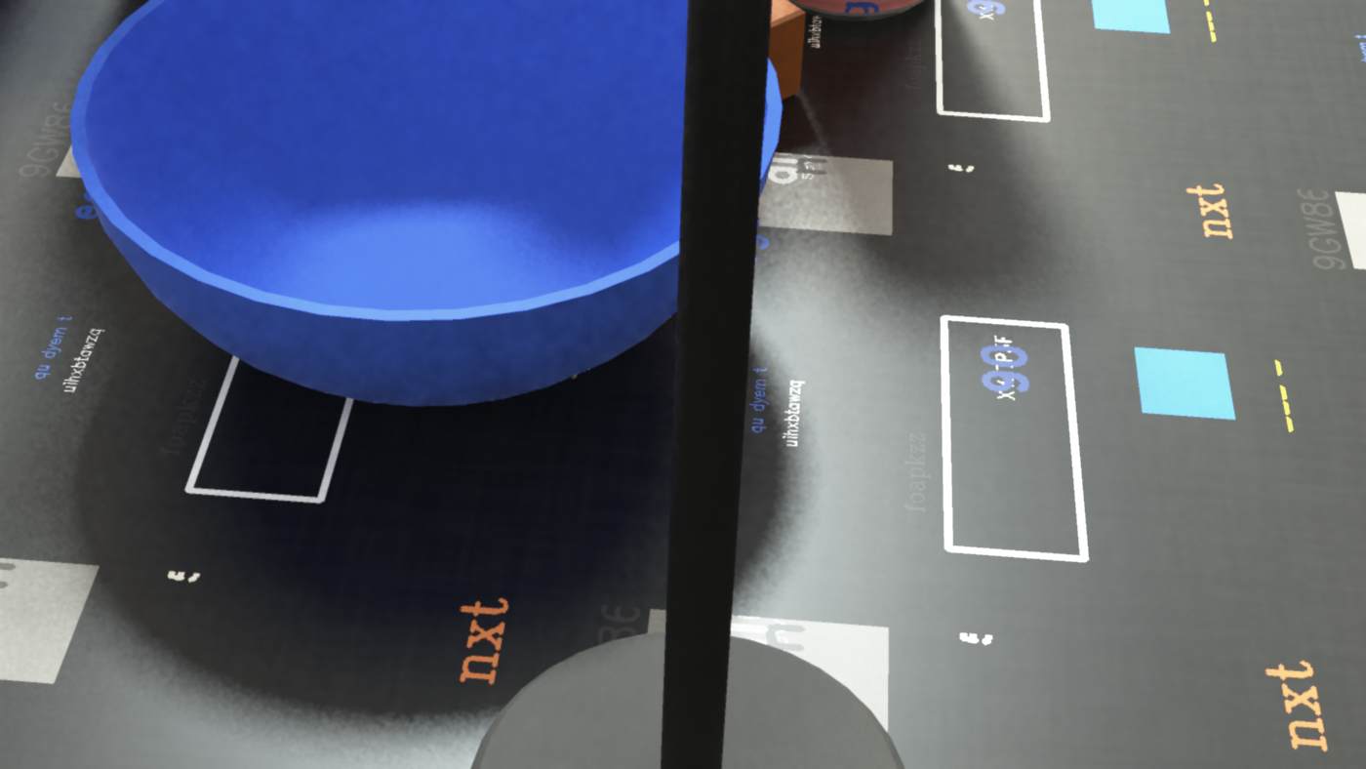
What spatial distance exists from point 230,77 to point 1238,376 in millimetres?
241

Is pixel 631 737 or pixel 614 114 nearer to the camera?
pixel 631 737

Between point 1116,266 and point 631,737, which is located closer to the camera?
point 631,737

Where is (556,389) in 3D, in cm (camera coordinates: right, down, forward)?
(-2.8, 0.1, 46.8)

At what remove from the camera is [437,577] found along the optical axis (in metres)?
0.43

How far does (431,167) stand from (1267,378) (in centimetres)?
20.2

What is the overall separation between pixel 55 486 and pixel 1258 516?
0.817 feet

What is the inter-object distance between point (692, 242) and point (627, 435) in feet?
0.56

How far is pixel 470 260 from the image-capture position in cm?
49.5

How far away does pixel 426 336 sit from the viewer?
40.5 centimetres

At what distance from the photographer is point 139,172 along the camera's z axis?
0.47 metres

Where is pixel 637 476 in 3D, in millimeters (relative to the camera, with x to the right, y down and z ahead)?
(-10, 19, 449)

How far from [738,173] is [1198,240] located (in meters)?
0.26

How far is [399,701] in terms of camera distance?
1.318 ft

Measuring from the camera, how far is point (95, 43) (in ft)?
1.85

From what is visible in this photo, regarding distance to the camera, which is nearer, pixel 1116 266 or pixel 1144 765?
pixel 1144 765

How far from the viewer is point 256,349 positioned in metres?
0.42

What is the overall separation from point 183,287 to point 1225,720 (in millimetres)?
215

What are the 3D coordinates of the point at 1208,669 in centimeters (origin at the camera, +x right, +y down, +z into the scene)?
(10.1, 5.5, 41.3)

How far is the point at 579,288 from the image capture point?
409mm

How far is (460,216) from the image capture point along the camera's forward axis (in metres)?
0.51
